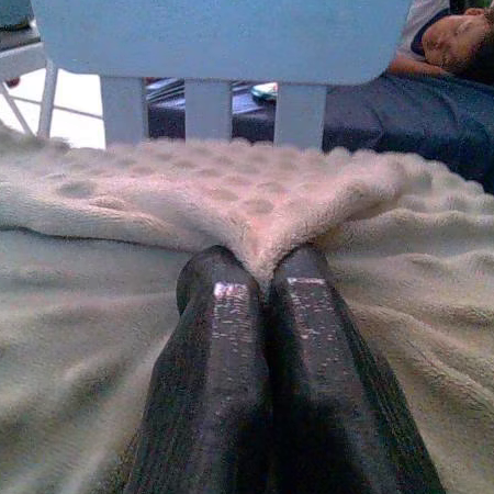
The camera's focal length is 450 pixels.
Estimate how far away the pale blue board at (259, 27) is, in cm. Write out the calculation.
Physical size ≈ 32.4 cm
Opposite edges: (38, 27), (401, 27)
Size in pixels = 401 - 38 = 363 px
Depth = focal length × physical size / size in pixels = 450 × 32.4 / 363 = 40.2 cm
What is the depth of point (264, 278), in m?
0.085
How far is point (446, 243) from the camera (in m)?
0.139
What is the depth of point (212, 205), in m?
0.107
